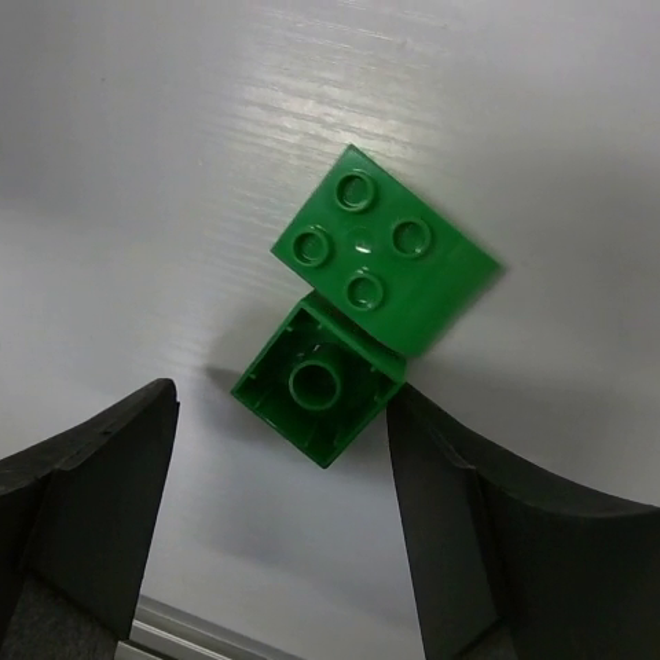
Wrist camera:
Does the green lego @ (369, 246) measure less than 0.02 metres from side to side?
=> No.
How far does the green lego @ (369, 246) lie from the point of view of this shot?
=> Around 0.125 metres.
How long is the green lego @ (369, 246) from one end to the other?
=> Around 0.045 metres.
